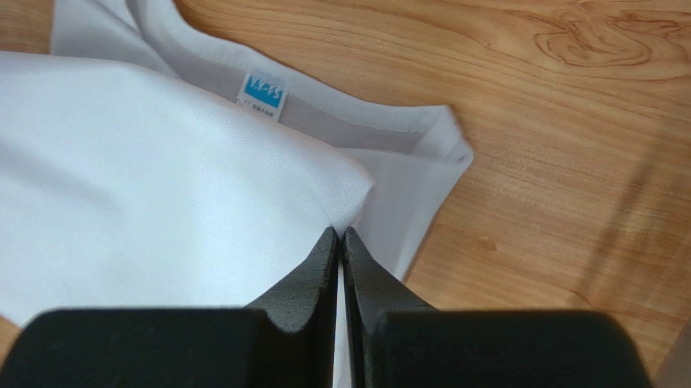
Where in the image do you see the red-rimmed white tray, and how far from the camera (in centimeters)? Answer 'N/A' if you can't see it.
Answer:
N/A
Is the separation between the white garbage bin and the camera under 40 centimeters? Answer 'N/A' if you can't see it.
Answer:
N/A
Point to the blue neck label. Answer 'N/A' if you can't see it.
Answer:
(264,93)
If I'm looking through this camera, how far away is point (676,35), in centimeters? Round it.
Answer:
16 centimeters.
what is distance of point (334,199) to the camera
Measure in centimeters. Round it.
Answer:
17 centimeters.
